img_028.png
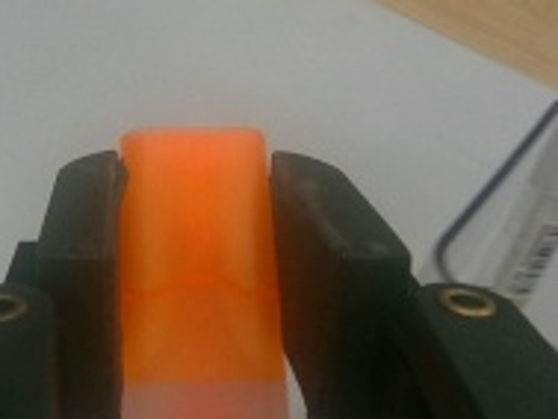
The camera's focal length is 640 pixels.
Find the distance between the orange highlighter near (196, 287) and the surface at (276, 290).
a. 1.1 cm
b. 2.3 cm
a
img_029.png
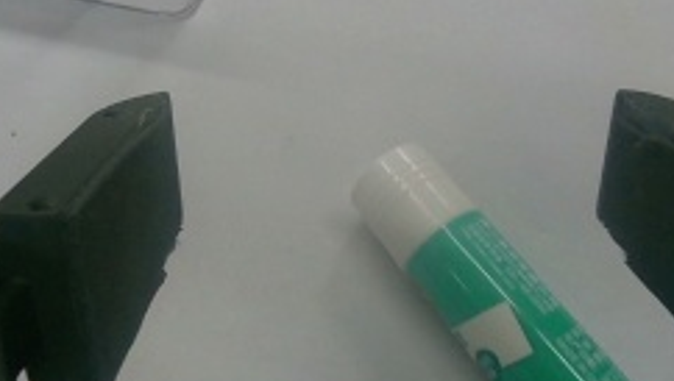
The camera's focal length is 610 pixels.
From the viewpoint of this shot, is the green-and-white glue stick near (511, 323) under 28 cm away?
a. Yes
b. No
a
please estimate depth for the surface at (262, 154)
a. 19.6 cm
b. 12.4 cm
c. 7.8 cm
a
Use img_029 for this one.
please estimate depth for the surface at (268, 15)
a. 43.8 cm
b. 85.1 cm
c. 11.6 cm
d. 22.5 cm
d
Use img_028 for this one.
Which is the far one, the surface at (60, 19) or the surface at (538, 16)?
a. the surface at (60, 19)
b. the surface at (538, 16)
b
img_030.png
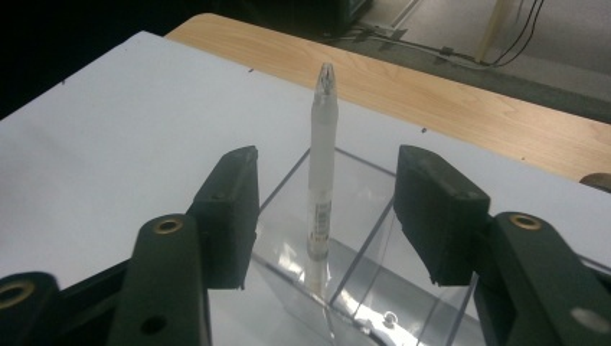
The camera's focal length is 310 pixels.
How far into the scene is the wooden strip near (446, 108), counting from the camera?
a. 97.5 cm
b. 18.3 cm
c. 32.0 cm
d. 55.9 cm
c
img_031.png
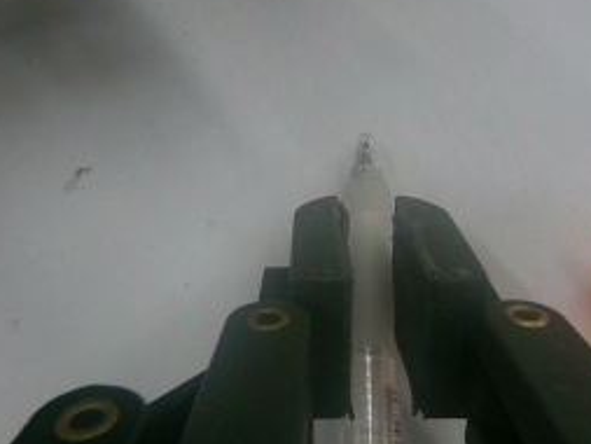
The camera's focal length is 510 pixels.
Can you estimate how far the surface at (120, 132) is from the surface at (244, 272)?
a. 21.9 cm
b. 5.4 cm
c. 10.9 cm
b
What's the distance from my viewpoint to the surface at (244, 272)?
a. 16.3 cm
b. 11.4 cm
b
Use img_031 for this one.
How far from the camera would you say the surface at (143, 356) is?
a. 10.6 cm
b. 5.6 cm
a
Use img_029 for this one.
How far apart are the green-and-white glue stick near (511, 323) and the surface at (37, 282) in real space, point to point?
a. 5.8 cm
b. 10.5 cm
b
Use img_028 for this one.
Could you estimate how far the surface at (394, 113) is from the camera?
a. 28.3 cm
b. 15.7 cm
a
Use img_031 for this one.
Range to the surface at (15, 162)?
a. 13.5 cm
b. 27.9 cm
a
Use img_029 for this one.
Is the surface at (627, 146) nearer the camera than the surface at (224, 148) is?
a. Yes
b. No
a
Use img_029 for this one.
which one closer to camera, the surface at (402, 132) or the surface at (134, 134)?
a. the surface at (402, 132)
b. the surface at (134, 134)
b
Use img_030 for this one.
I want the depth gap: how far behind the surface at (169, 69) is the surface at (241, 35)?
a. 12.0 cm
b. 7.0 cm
b
